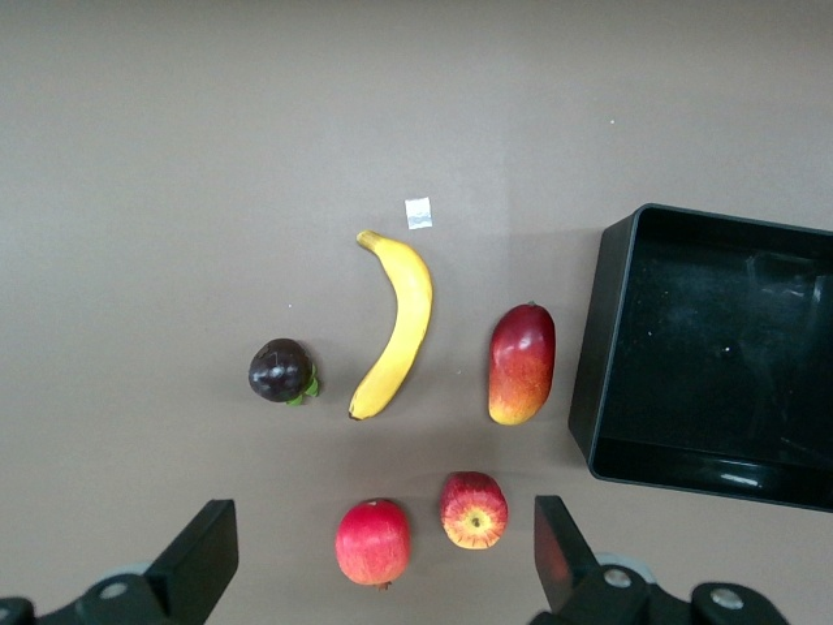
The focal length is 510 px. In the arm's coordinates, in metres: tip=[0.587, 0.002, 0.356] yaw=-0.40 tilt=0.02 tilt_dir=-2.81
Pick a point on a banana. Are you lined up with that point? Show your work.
Banana: at (397, 326)
Spot straight below the gripper: (414, 347)
Gap right in the picture: about -0.017 m
Gap up in the picture: about 0.021 m
Picture right, in the arm's axes = (cos(yaw), sin(yaw)) = (cos(-0.40), sin(-0.40)) = (0.921, -0.389)
Picture up, in the arm's axes = (-sin(yaw), cos(yaw)) = (0.389, 0.921)
Move = gap right * picture right + gap up * picture up = -0.017 * (0.921, -0.389) + 0.021 * (0.389, 0.921) = (-0.007, 0.026) m
Target = tip + move = (0.587, 0.002) + (-0.007, 0.026) = (0.580, 0.028) m
Length of the move = sqrt((-0.007)^2 + 0.026^2) = 0.027 m
Lined up (within 0.02 m)? 0.027 >= 0.02, so no
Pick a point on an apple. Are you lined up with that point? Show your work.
Apple: at (474, 509)
Spot straight below the gripper: (414, 347)
Gap right in the picture: about 0.054 m
Gap up in the picture: about -0.152 m
Picture right, in the arm's axes = (cos(yaw), sin(yaw)) = (cos(-0.40), sin(-0.40)) = (0.921, -0.389)
Picture up, in the arm's axes = (-sin(yaw), cos(yaw)) = (0.389, 0.921)
Move = gap right * picture right + gap up * picture up = 0.054 * (0.921, -0.389) + (-0.152) * (0.389, 0.921) = (-0.009, -0.161) m
Target = tip + move = (0.587, 0.002) + (-0.009, -0.161) = (0.578, -0.159) m
Length of the move = sqrt((-0.009)^2 + (-0.161)^2) = 0.161 m
Lined up (within 0.02 m)? 0.161 >= 0.02, so no
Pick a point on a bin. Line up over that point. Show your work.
Bin: at (599, 326)
Spot straight below the gripper: (414, 347)
Gap right in the picture: about 0.175 m
Gap up in the picture: about 0.021 m
Picture right, in the arm's axes = (cos(yaw), sin(yaw)) = (cos(-0.40), sin(-0.40)) = (0.921, -0.389)
Picture up, in the arm's axes = (-sin(yaw), cos(yaw)) = (0.389, 0.921)
Move = gap right * picture right + gap up * picture up = 0.175 * (0.921, -0.389) + 0.021 * (0.389, 0.921) = (0.169, -0.049) m
Target = tip + move = (0.587, 0.002) + (0.169, -0.049) = (0.756, -0.047) m
Length of the move = sqrt(0.169^2 + (-0.049)^2) = 0.176 m
Lined up before the move (within 0.02 m)? 0.176 >= 0.02, so no
